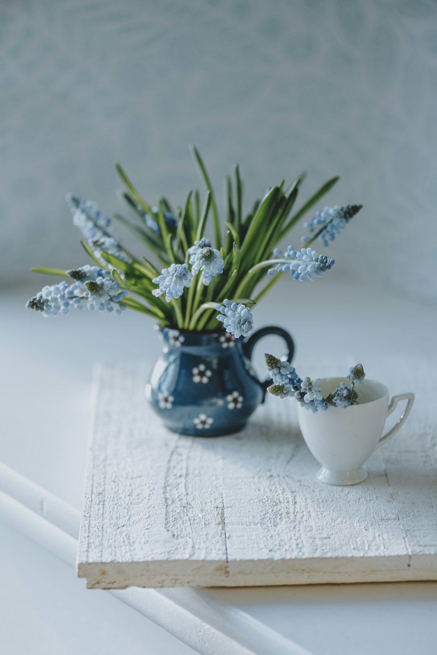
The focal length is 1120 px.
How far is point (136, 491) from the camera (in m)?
0.607
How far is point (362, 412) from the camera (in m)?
0.588
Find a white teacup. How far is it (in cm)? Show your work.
Location: (350, 429)
Edges: (317, 478), (386, 387)
Span in pixels = √((386 − 317)² + (478 − 387)²) = 114 px
Actual span ≈ 6.1 cm
Depth = focal length × actual span / span in pixels = 1120 × 6.1 / 114 = 59.9 cm
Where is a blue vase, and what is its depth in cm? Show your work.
Location: (208, 381)
Edges: (152, 406), (292, 343)
Span in pixels = √((292 − 152)² + (406 − 343)²) = 154 px
Actual span ≈ 9.1 cm
Depth = focal length × actual span / span in pixels = 1120 × 9.1 / 154 = 66.2 cm
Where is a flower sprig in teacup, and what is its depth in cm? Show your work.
Location: (312, 386)
Edges: (270, 377), (358, 395)
Span in pixels = √((358 − 270)² + (395 − 377)²) = 90 px
Actual span ≈ 4.7 cm
Depth = focal length × actual span / span in pixels = 1120 × 4.7 / 90 = 58.5 cm
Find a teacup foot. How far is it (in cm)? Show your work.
Location: (342, 477)
Edges: (316, 476), (367, 475)
Span in pixels = √((367 − 316)² + (476 − 475)²) = 51 px
Actual span ≈ 2.8 cm
Depth = focal length × actual span / span in pixels = 1120 × 2.8 / 51 = 61.5 cm
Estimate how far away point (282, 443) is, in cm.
66.0
